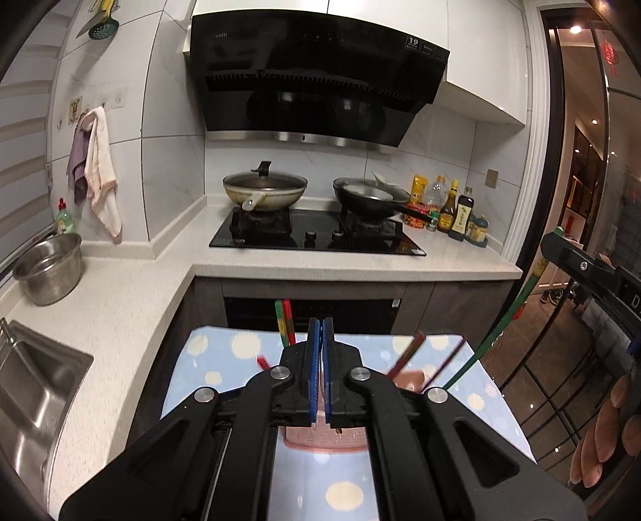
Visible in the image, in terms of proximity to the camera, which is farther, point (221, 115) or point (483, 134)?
point (483, 134)

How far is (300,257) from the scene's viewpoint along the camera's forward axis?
739 mm

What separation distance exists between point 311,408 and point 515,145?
1.361 m

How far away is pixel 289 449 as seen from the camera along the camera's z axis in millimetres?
295

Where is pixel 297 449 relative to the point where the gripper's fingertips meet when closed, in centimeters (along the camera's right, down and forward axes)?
(-3.6, 25.8, 16.6)

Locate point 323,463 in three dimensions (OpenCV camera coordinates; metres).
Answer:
(0.003, 0.308, 0.280)

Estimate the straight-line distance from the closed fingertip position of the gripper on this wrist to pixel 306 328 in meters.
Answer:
0.714

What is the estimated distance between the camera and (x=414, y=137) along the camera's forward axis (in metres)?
1.107

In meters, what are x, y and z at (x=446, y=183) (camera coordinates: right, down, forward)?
(0.702, -0.427, 1.207)

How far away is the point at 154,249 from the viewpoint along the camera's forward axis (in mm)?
603

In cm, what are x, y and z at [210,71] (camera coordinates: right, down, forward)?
(-37.8, -64.3, 59.1)

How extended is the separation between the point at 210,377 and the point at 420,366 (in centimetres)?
43.2

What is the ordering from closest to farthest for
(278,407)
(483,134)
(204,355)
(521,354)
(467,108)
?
(278,407), (204,355), (467,108), (483,134), (521,354)

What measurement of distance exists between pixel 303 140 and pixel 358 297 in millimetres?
717

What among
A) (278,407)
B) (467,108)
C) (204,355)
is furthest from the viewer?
(467,108)

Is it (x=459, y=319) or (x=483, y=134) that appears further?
(x=483, y=134)

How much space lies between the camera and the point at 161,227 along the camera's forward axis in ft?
2.182

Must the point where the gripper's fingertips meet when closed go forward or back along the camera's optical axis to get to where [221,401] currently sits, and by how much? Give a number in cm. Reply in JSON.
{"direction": "back", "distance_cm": 6.3}

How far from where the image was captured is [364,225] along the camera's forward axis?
0.974 m

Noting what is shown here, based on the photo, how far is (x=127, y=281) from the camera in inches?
19.73

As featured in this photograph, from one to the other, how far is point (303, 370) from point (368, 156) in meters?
1.212

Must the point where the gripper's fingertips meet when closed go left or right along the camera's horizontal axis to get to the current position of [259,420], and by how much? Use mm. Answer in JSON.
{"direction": "left", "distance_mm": 17}

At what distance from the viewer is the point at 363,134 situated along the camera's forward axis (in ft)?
3.268

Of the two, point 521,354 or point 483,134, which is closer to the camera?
point 483,134

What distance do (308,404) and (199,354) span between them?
0.460m

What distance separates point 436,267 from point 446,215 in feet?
1.527

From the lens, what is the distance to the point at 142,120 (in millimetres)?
436
